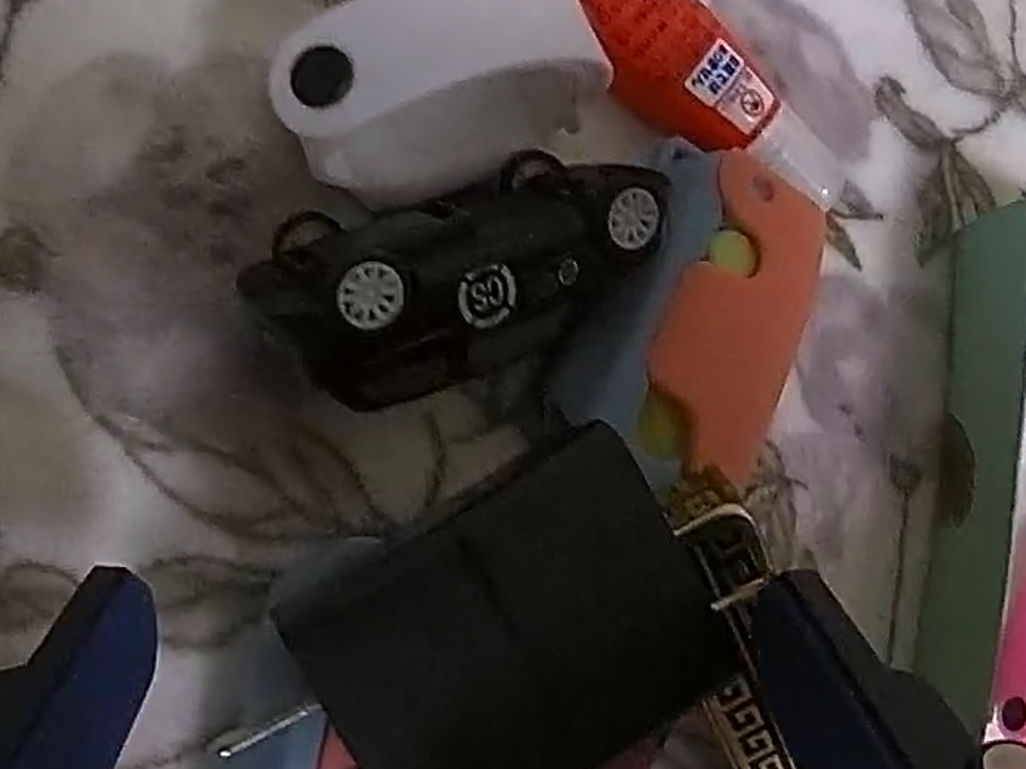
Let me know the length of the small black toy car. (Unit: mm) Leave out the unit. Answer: 64
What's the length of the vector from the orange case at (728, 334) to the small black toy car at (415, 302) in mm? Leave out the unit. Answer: 62
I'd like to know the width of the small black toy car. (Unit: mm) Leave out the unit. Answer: 29
